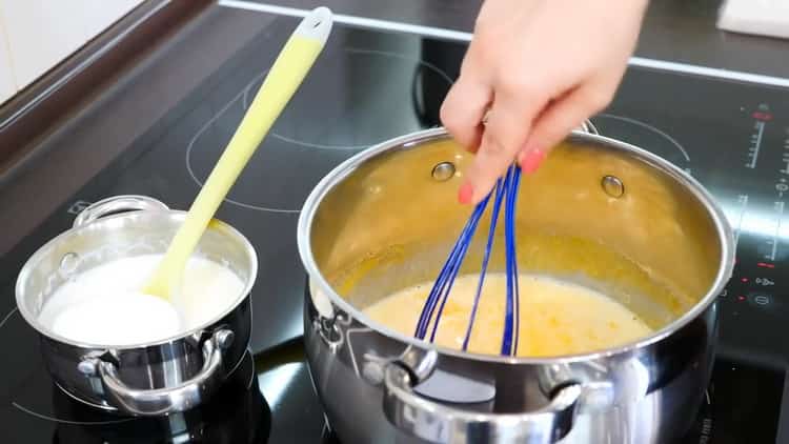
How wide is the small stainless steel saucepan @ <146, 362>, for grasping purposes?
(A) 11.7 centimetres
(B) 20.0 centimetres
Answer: (A)
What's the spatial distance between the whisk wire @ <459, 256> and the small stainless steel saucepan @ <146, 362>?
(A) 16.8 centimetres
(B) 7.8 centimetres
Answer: (A)
